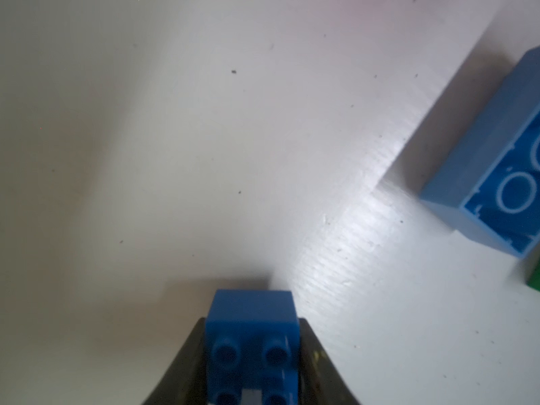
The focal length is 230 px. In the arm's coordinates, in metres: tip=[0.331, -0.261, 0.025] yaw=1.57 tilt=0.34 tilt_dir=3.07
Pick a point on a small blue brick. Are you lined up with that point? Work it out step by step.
Small blue brick: pixel (251, 336)
Going straight down, the gripper lands at: (253, 329)
Error right in the image ≈ -0.001 m
Error up in the image ≈ 0.011 m (measured in the arm's xy plane; from this camera angle, the point appears below the landing spot)
Image right, in the arm's axes = (cos(yaw), sin(yaw)) = (cos(1.57), sin(1.57)) = (0.001, 1.000)
Image up, in the arm's axes = (-sin(yaw), cos(yaw)) = (-1.000, 0.001)
Move = error right × image right + error up × image up = -0.001 × (0.001, 1.000) + 0.011 × (-1.000, 0.001) = (-0.011, -0.001) m
Goal = tip + move = (0.331, -0.261) + (-0.011, -0.001) = (0.320, -0.262) m
Length of the move = √((-0.011)² + (-0.001)²) = 0.011 m
Lined up (within 0.02 m)? 0.011 < 0.02, so yes
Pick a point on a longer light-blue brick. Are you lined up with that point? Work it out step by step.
Longer light-blue brick: pixel (498, 147)
Going straight down, the gripper lands at: (253, 329)
Error right in the image ≈ 0.080 m
Error up in the image ≈ 0.069 m
Image right, in the arm's axes = (cos(yaw), sin(yaw)) = (cos(1.57), sin(1.57)) = (0.001, 1.000)
Image up, in the arm's axes = (-sin(yaw), cos(yaw)) = (-1.000, 0.001)
Move = error right × image right + error up × image up = 0.080 × (0.001, 1.000) + 0.069 × (-1.000, 0.001) = (-0.069, 0.080) m
Goal = tip + move = (0.331, -0.261) + (-0.069, 0.080) = (0.262, -0.181) m
Length of the move = √((-0.069)² + 0.080²) = 0.106 m
Lined up (within 0.02 m)? 0.106 ≥ 0.02, so no
